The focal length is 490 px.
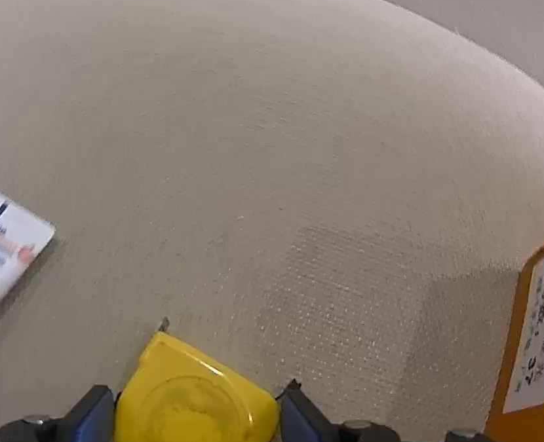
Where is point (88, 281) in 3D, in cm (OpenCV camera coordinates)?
(-8.3, 2.7, 20.9)

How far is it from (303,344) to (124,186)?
0.379 feet

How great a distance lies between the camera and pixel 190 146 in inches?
9.74

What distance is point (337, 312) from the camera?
0.208 m

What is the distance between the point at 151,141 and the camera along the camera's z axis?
0.248 meters

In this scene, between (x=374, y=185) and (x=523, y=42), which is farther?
(x=523, y=42)

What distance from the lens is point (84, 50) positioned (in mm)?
294

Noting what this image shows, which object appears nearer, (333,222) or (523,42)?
(333,222)

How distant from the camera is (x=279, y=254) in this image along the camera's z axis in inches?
8.68

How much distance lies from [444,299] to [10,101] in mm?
271

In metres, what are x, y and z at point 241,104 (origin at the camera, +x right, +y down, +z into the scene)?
(-0.016, -0.065, 0.265)

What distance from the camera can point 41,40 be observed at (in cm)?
29.8

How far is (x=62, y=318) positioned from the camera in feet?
0.654

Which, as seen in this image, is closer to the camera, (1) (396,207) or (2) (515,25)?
(1) (396,207)

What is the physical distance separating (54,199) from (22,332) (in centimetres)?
7.1

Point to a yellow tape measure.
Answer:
(194, 436)

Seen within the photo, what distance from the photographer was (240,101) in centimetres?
26.6
